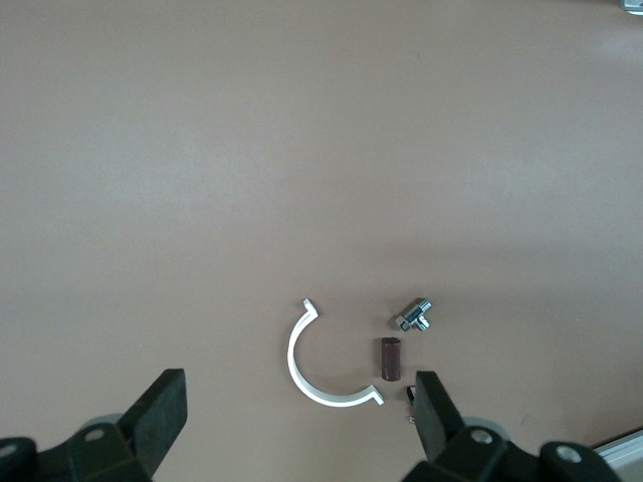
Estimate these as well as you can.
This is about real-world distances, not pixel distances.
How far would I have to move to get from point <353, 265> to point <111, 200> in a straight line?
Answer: ~377 millimetres
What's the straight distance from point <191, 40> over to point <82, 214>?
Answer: Roughly 303 millimetres.
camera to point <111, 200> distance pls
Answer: The depth is 579 millimetres.
